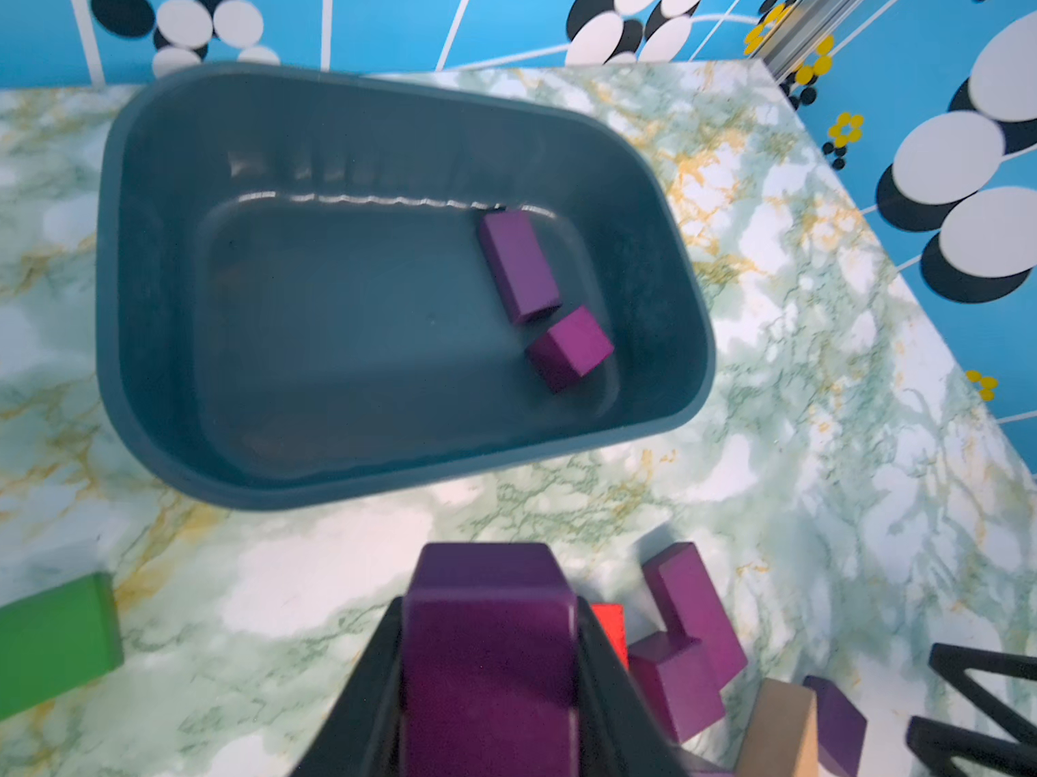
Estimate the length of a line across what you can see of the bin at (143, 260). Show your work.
True size: about 24.5 cm
Edge pixels: (96, 286), (699, 286)
Size in pixels = 699 - 96 = 603 px
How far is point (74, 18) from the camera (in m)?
0.212
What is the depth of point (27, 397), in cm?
17.4
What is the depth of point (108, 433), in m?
0.179
